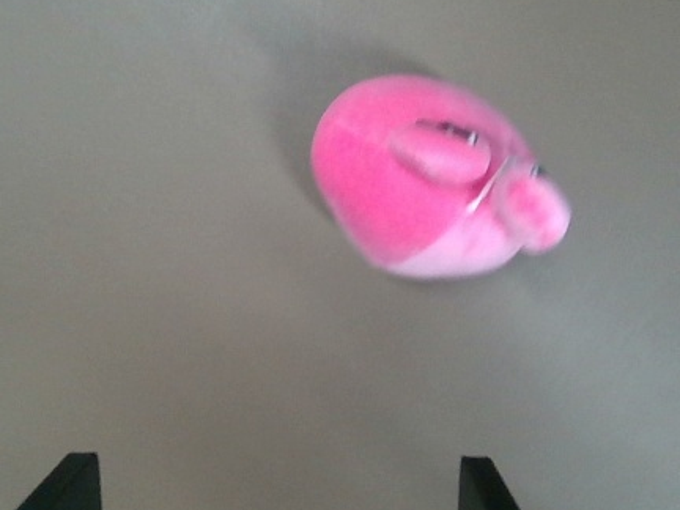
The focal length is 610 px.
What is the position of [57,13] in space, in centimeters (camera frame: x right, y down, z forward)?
(-24.1, -20.6, 51.1)

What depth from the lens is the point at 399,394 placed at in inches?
23.74

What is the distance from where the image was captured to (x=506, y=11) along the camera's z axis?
531 millimetres

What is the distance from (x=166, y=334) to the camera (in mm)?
578

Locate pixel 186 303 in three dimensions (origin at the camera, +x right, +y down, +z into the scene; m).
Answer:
(-0.145, 0.045, 0.572)

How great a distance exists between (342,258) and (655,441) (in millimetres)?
375

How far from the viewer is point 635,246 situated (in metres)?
0.585

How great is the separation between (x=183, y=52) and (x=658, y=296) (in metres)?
0.497

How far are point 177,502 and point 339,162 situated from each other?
41.1 cm

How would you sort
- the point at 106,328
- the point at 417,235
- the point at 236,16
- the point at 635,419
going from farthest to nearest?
the point at 635,419 > the point at 106,328 > the point at 236,16 > the point at 417,235

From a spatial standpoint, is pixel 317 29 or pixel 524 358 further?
pixel 524 358

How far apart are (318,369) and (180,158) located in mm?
237

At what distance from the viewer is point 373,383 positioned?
1.964 ft

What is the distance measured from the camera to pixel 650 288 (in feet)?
1.947

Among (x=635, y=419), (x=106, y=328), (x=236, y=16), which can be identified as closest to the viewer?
(x=236, y=16)

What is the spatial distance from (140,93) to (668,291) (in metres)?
0.526

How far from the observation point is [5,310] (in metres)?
0.568

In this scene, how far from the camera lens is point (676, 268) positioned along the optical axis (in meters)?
0.591

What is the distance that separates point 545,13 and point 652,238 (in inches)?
9.14

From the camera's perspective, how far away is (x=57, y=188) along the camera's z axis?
544mm

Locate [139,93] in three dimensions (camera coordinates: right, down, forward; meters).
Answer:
(-0.176, -0.141, 0.529)

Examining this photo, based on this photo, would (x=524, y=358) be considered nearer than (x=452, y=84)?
No

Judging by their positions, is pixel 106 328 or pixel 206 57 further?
pixel 106 328
